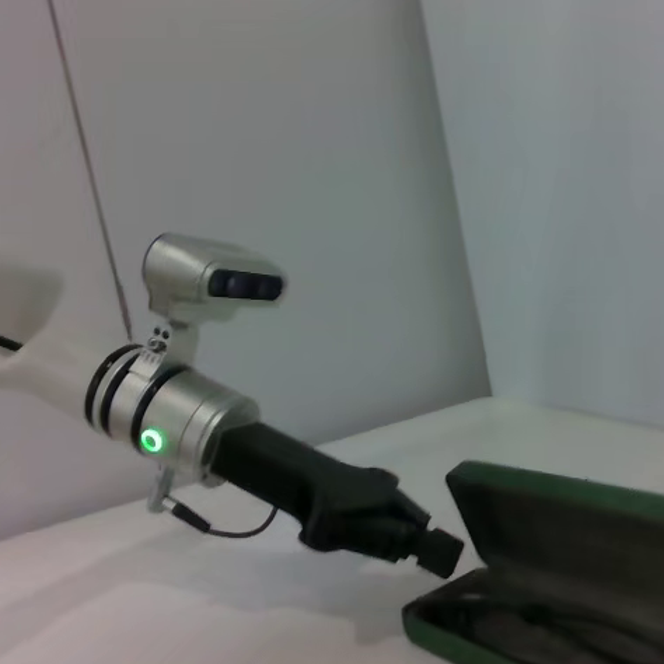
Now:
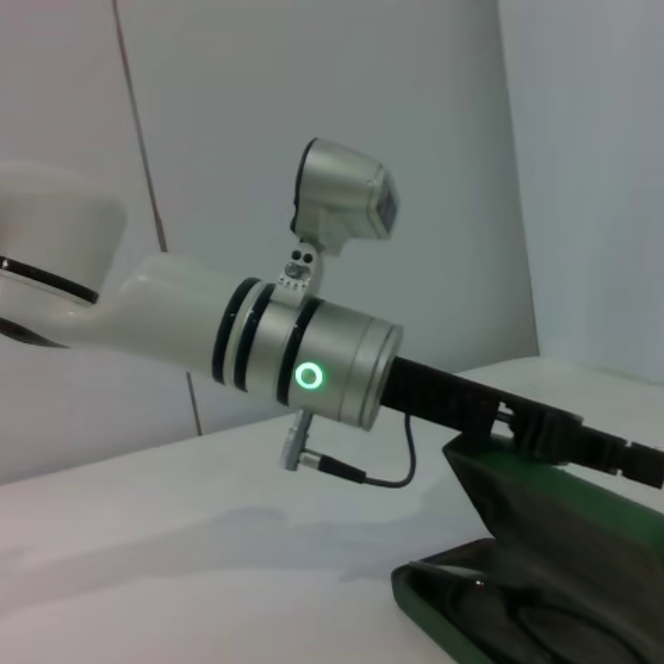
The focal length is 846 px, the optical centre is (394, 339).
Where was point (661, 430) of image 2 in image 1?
[608, 459]
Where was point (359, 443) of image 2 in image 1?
hidden
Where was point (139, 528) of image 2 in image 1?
[112, 586]
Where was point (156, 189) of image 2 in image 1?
[114, 256]
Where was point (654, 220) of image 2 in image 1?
[589, 264]
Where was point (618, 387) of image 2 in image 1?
[567, 422]
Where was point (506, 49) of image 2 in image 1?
[442, 111]
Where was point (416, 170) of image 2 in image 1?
[365, 226]
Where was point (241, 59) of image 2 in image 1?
[193, 130]
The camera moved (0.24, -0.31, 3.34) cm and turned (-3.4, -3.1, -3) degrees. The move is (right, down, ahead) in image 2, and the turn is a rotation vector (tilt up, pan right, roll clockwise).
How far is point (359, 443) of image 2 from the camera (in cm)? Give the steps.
In image 1: hidden, so can't triangulate
Depth: about 71.9 cm
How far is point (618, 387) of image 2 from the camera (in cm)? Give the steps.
In image 1: (567, 422)
Lens distortion: small
With the camera's turn undone = (567, 422) rotated by (3.4, 3.1, 3) degrees = (611, 382)
Parallax in x = 611 - 618 = -7 px, too small to triangulate
Depth: about 76.3 cm
